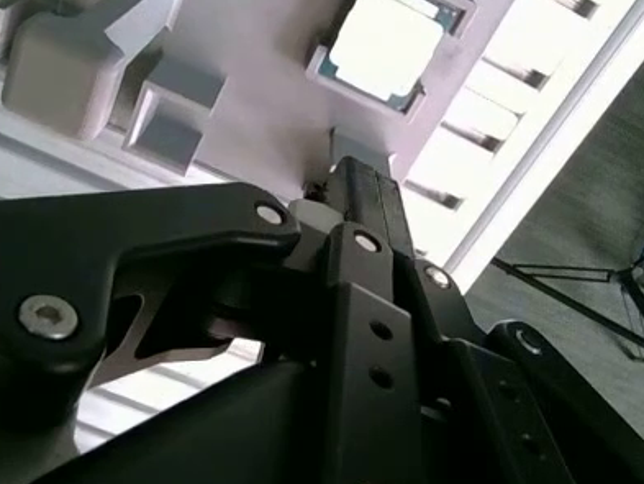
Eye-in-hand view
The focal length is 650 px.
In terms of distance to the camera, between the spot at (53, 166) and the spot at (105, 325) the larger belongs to the spot at (53, 166).
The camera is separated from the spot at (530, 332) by 121 mm.
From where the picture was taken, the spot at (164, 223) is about 97 mm away.
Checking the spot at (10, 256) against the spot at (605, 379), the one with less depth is the spot at (10, 256).
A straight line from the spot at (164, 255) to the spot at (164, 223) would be 6 mm long.
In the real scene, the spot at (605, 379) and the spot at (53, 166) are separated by 1504 mm, point to point.
